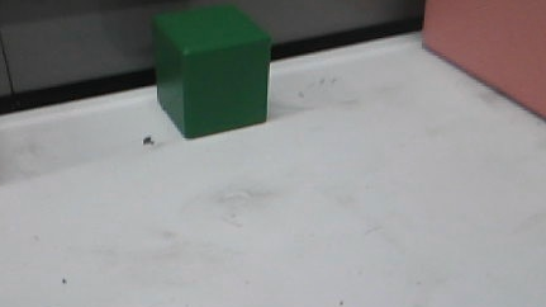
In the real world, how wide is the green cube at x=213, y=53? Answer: 6.2 cm
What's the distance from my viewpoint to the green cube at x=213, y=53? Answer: 30.7 cm
